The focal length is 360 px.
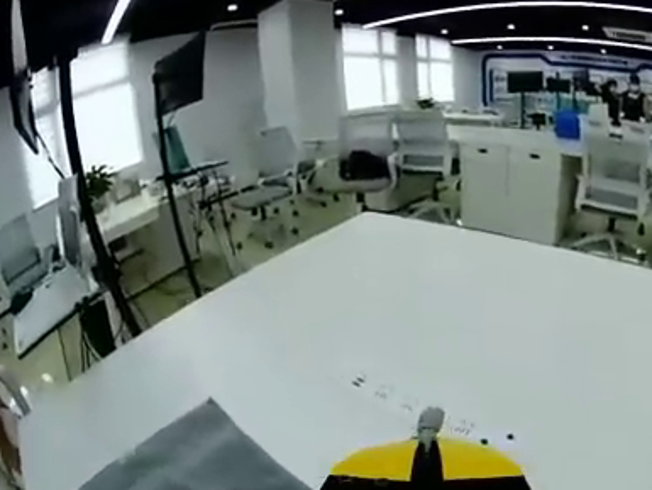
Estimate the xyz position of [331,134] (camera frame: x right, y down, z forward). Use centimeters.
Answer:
(1.8, -142.6, 452.8)

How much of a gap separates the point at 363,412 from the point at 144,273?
3357mm

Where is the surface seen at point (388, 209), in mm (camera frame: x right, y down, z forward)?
(552, -321, 3162)

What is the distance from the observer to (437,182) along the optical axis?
126.86 inches

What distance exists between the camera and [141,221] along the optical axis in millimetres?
1987

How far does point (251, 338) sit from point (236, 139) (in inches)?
176.78

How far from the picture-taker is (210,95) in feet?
14.212

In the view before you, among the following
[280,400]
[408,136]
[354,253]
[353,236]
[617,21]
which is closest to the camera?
[280,400]

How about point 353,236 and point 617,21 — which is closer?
point 353,236

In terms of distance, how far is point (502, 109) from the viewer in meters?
5.177

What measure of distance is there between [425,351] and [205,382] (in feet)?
1.222

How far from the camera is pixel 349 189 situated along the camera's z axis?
2629mm

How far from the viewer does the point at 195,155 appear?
4.380 metres

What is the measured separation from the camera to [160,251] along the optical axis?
321.7cm

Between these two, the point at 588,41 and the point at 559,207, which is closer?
the point at 559,207

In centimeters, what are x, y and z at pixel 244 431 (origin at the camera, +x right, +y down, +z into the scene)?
(-12.7, 25.2, 44.7)

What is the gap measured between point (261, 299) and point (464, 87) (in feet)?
20.800

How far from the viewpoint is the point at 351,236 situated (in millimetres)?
1026

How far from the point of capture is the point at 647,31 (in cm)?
305.9

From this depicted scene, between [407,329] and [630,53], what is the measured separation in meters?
6.862

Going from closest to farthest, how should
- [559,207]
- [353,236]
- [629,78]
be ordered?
1. [353,236]
2. [559,207]
3. [629,78]

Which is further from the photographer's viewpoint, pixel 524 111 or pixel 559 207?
pixel 524 111

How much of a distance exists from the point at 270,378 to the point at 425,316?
0.295 meters
